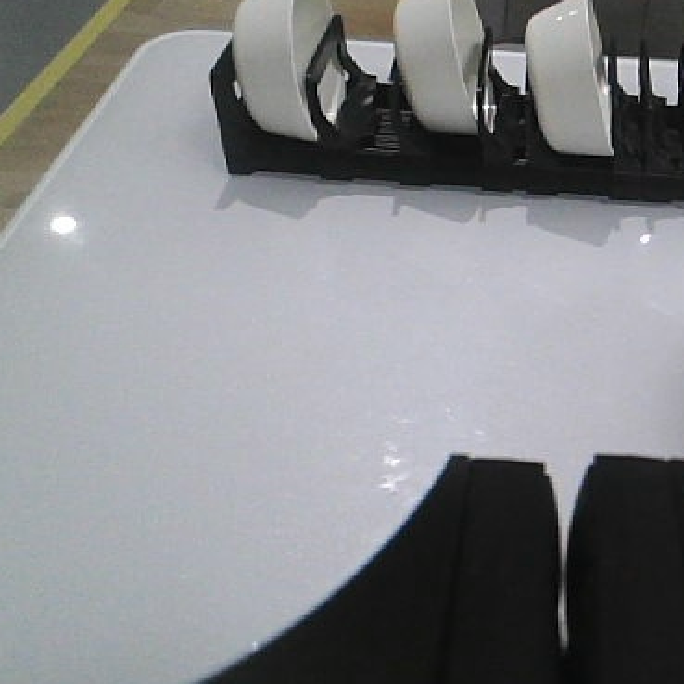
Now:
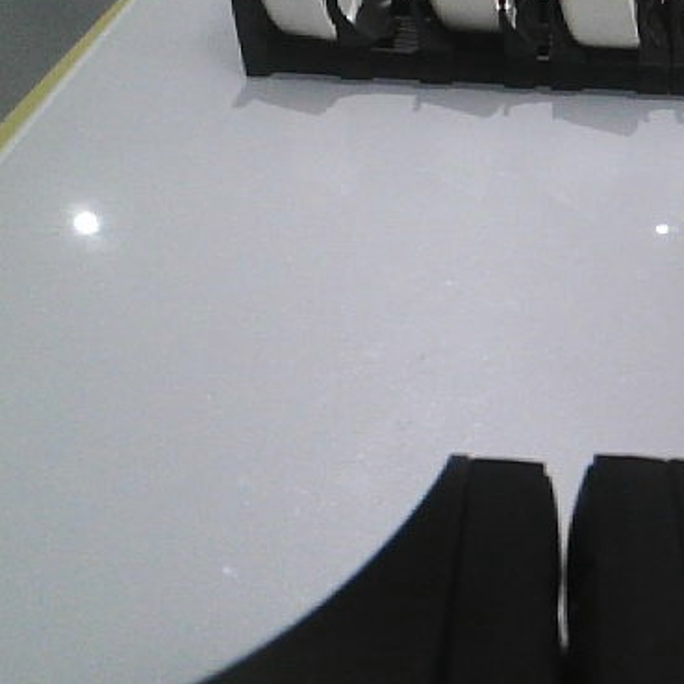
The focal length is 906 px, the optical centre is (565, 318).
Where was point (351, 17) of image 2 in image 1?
[332, 117]
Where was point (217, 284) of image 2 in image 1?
[196, 408]
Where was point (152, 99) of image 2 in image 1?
[136, 197]
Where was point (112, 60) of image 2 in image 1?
[96, 152]
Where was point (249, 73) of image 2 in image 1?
[231, 171]
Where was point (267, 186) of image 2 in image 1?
[247, 298]
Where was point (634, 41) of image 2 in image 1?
[608, 151]
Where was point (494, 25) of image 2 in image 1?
[471, 129]
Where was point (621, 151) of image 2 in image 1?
[593, 262]
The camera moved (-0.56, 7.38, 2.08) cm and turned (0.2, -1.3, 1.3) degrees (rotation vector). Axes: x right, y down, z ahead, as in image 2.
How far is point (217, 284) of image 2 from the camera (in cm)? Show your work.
Match in image 1: (196, 408)
Lens distortion: small
Corrected for the turn = (196, 408) rotated by (-0.2, 1.3, -1.3) degrees = (222, 418)
Parallax in y = 418 − 284 = 134 px
Pixels from centre = 418 − 318 = 100 px
Depth = (focal length × move down − pixels from centre × move ahead) ÷ parallax = (906 × 7.38 − 100 × 2.08) ÷ 134 = (6686.28 − 208) ÷ 134 = 6478.28 ÷ 134 = 48.3 cm
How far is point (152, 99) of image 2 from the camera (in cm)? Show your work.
Match in image 1: (136, 197)
Lens distortion: small
Corrected for the turn = (136, 197) rotated by (-0.2, 1.3, -1.3) degrees = (159, 211)
Parallax in y = 211 − 99 = 112 px
Pixels from centre = 211 − 318 = -107 px
Depth = (focal length × move down − pixels from centre × move ahead) ÷ parallax = (906 × 7.38 − (-107) × 2.08) ÷ 112 = (6686.28 − (-222.56)) ÷ 112 = 6908.84 ÷ 112 = 61.7 cm
